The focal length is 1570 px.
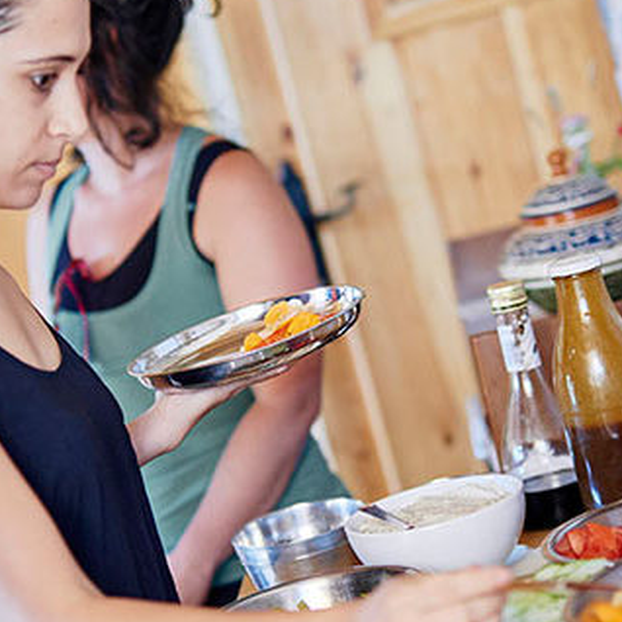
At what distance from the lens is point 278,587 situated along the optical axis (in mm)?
1684

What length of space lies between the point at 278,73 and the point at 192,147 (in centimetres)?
129

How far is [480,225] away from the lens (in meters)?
3.83

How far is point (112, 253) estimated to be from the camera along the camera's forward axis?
262 cm

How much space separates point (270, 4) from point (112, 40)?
126 centimetres

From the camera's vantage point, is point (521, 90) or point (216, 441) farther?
point (521, 90)

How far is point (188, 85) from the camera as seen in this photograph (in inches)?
158

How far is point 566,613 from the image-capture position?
1.24m

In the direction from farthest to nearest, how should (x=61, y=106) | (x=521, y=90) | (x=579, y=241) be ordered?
(x=521, y=90), (x=579, y=241), (x=61, y=106)

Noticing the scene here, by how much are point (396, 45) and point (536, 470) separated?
2.04m

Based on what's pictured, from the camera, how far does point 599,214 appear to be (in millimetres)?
2243

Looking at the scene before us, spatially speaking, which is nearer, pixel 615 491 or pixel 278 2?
pixel 615 491

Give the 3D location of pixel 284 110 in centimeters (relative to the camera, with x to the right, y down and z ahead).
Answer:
(-6, -49, 386)

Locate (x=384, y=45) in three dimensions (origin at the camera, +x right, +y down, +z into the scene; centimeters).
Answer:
(17, -63, 375)

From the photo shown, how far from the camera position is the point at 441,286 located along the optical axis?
383 cm

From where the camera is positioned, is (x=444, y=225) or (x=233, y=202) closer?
(x=233, y=202)

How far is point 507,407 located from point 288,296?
1.45ft

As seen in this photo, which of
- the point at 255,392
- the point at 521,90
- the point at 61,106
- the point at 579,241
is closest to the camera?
the point at 61,106

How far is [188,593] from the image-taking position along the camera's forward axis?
2.50 metres

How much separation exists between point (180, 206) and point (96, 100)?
0.23 metres

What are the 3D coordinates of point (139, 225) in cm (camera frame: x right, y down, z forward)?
(-28, -14, 259)

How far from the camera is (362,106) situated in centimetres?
378

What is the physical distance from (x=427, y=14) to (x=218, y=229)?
138 centimetres
